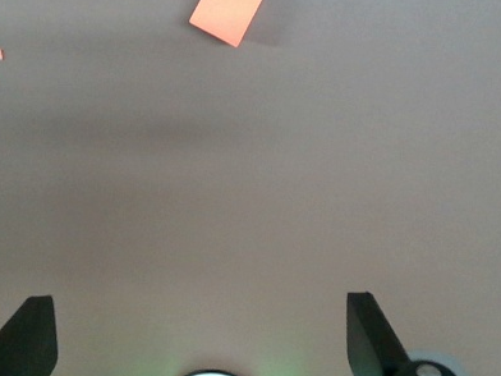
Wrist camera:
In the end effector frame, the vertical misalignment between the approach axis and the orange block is 13.8 centimeters up.
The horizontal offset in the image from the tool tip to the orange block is 0.6 centimeters right.
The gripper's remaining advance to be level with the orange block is 38.4 centimeters.
